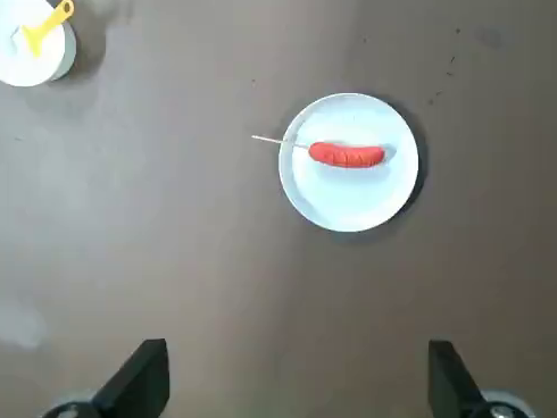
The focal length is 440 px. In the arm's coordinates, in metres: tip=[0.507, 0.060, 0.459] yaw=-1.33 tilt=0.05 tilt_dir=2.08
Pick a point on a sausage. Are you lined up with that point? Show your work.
Sausage: at (327, 153)
Going straight down, the gripper lands at: (335, 188)
Error right in the image ≈ -0.009 m
Error up in the image ≈ 0.048 m
Image right, in the arm's axes = (cos(yaw), sin(yaw)) = (cos(-1.33), sin(-1.33)) = (0.238, -0.971)
Image up, in the arm's axes = (-sin(yaw), cos(yaw)) = (0.971, 0.238)
Move = error right × image right + error up × image up = -0.009 × (0.238, -0.971) + 0.048 × (0.971, 0.238) = (0.044, 0.020) m
New position = tip + move = (0.507, 0.060) + (0.044, 0.020) = (0.551, 0.080) m
Distance to move = √(0.044² + 0.020²) = 0.048 m
Lined up (within 0.02 m)? 0.048 ≥ 0.02, so no
